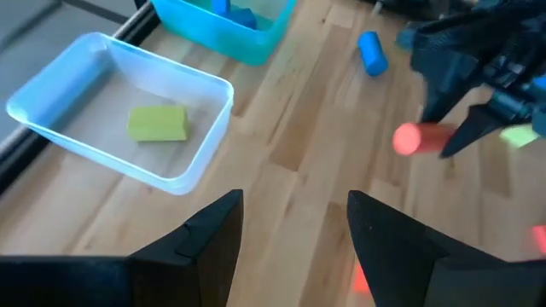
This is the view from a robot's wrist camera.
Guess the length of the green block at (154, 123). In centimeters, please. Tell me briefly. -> Roughly 6.4 cm at its longest.
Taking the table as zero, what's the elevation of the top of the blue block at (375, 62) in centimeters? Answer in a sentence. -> It reaches 2.9 cm.
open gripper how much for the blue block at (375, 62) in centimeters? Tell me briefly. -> 2.8 cm wide.
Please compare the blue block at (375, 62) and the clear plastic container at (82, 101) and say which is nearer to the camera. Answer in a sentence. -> The clear plastic container is closer.
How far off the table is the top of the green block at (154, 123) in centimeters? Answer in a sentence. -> Its top is 3.1 cm up.
